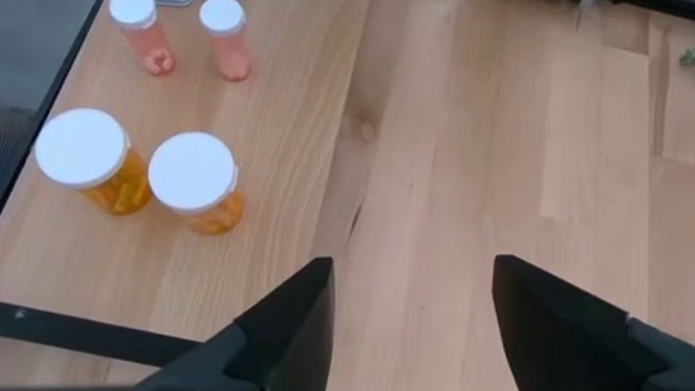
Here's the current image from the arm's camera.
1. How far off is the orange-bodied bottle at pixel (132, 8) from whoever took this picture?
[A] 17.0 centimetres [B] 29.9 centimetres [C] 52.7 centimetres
[B]
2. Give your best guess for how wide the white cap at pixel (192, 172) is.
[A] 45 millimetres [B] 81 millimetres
[A]
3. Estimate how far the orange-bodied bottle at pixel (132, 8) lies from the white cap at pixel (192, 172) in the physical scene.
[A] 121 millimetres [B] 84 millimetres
[A]
